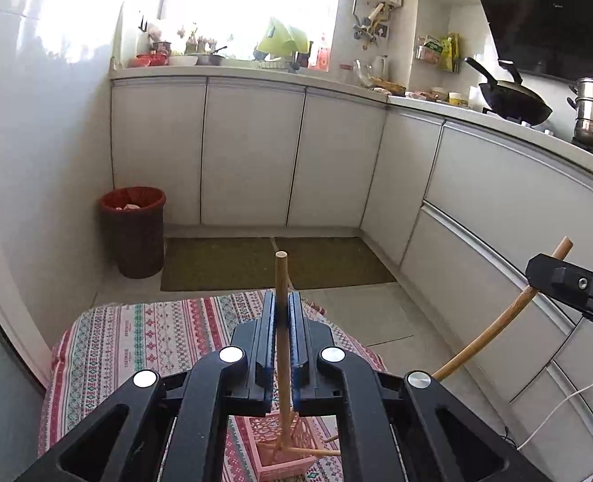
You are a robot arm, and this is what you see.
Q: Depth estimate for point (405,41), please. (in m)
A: About 1.257m.
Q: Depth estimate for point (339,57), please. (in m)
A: About 1.435m.
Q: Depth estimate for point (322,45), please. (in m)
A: About 1.420m.
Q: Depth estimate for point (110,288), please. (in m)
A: About 0.862m.
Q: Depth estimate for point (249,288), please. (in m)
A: About 1.031m.
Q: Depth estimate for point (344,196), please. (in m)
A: About 1.332m.
